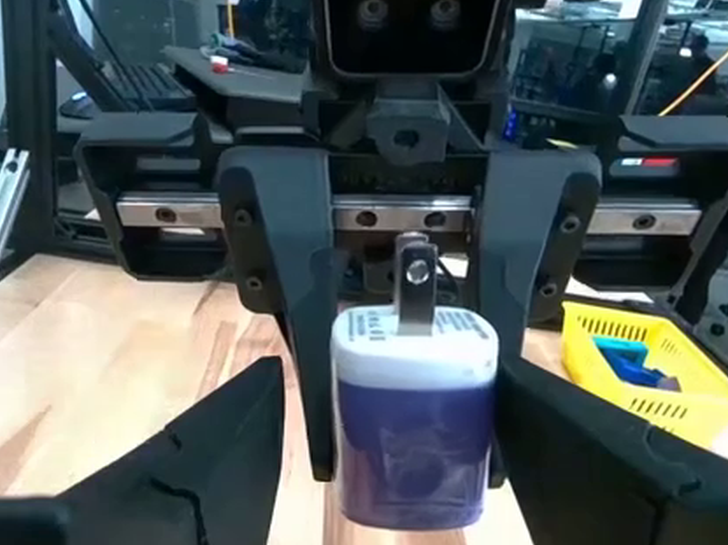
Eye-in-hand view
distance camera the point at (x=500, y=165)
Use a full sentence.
The camera is separated from the point at (x=500, y=165) by 14.9 centimetres.

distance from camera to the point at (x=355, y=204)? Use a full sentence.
The scene depth at the point at (x=355, y=204) is 16.9 centimetres.

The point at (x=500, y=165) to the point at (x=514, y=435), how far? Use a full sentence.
The point at (x=500, y=165) and the point at (x=514, y=435) are 7.8 centimetres apart.

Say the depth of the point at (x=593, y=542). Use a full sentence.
The depth of the point at (x=593, y=542) is 7.3 centimetres.

